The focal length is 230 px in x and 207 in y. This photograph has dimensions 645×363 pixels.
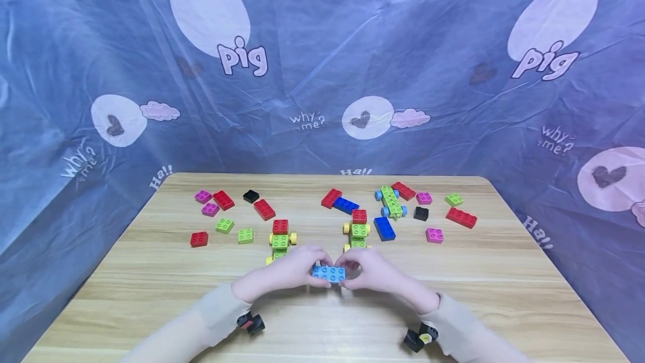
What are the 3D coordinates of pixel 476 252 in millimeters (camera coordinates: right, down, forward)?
(361, 178, 529)

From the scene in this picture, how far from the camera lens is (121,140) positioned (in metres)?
0.558

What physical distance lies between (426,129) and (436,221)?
0.260 m

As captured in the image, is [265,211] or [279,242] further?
[265,211]

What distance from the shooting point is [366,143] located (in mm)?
629

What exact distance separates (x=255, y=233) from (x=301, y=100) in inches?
14.53

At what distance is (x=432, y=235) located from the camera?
0.544 meters

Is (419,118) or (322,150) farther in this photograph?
(322,150)

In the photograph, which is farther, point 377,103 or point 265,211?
point 265,211

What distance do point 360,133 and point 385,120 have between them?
0.231ft

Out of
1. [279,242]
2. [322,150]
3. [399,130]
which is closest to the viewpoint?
[279,242]

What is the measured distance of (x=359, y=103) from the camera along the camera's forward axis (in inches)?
21.36

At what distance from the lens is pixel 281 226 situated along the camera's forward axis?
50.3 centimetres

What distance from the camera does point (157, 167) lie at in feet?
2.223

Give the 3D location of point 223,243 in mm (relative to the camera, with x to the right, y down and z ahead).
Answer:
(-222, 162, 554)

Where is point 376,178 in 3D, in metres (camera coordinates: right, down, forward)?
(0.180, -0.012, 0.715)

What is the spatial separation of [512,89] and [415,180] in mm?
322

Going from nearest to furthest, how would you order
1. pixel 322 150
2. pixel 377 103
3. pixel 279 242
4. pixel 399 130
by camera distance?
pixel 279 242 < pixel 377 103 < pixel 399 130 < pixel 322 150

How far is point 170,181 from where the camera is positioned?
714mm

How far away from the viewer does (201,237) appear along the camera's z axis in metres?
0.540

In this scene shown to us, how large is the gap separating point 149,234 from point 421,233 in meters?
0.663

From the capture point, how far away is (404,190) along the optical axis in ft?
2.147

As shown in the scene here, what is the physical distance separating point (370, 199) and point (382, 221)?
0.296 ft
